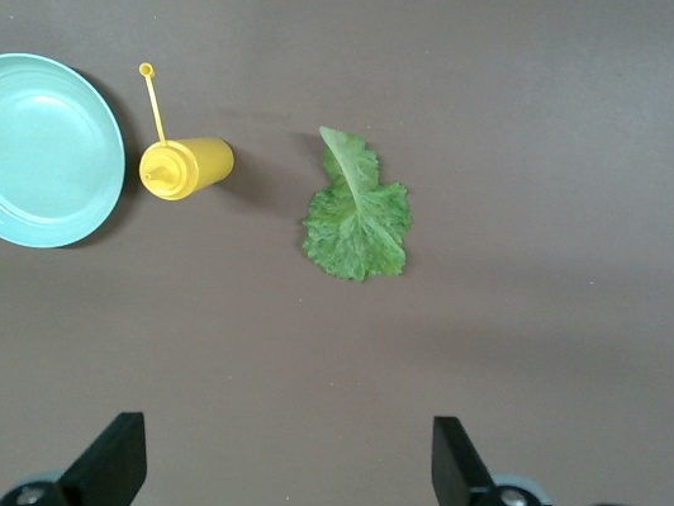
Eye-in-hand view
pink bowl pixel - no pink bowl in this image
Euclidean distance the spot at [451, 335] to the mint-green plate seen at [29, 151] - 507 millimeters
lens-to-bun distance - not in frame
